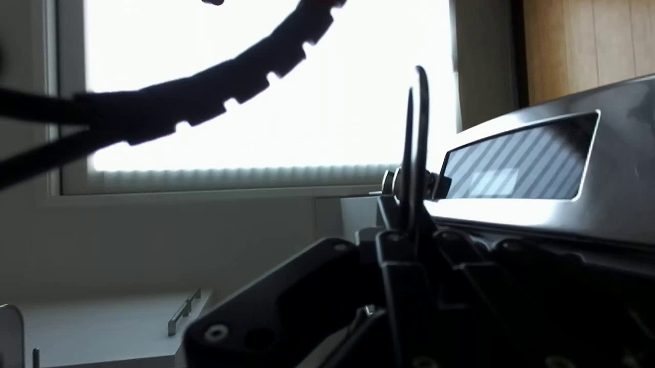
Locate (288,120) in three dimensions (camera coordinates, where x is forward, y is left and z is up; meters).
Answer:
(1.605, 0.178, 0.280)

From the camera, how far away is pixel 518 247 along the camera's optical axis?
0.121m

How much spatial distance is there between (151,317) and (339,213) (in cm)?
77.0

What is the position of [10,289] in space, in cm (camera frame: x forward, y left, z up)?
(135.8, 115.4, -37.4)

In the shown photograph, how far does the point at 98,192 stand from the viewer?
1475 millimetres

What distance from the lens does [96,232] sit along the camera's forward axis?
140.8cm

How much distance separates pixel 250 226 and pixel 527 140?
3.957 feet

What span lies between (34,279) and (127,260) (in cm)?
32.1

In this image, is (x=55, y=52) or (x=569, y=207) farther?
(x=55, y=52)

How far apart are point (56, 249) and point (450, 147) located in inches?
57.46

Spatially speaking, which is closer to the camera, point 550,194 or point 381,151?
point 550,194

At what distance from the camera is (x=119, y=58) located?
1.516 meters

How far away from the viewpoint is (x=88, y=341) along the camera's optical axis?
2.982ft

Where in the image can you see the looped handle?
(422, 128)

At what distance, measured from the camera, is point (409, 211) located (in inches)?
5.92

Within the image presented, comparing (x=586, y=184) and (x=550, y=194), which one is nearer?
(x=586, y=184)

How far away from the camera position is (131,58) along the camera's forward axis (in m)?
1.523

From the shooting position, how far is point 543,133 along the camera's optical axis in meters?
0.415
